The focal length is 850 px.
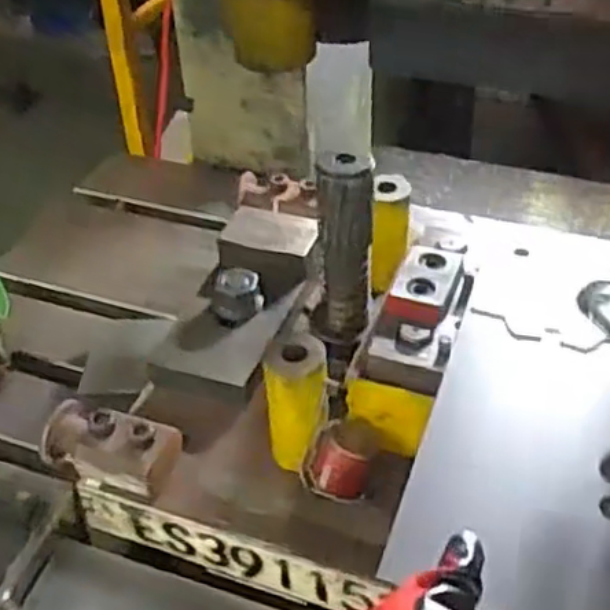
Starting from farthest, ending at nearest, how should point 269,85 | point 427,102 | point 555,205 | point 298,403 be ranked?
1. point 427,102
2. point 555,205
3. point 269,85
4. point 298,403

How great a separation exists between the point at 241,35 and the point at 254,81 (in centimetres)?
69.7

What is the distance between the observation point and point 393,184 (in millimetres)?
688

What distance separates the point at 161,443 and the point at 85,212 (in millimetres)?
560

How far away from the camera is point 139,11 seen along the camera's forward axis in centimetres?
123.8

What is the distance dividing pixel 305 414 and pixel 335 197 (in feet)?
0.469

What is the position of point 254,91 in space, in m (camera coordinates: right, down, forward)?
(-0.064, -0.273, 1.072)

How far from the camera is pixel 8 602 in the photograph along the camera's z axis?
533mm

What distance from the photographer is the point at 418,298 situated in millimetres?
577

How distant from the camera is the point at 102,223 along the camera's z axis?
1.024 metres

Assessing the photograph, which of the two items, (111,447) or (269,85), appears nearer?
(111,447)

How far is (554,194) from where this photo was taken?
1.410 meters

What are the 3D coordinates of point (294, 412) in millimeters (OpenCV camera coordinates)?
(-7, 69, 548)

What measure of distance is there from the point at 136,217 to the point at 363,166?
54.8 centimetres

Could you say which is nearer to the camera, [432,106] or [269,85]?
[269,85]

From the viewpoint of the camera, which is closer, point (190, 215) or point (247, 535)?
point (247, 535)

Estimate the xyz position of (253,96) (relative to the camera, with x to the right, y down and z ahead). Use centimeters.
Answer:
(-6.6, -26.7, 107.7)

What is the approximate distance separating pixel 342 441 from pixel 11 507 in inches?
8.93

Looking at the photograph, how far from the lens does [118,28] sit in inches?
47.93

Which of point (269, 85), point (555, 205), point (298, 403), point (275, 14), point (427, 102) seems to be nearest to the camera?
point (275, 14)

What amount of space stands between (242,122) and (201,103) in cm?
6.0

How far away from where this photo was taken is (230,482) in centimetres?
57.4

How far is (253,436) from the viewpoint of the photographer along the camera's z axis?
0.608 meters
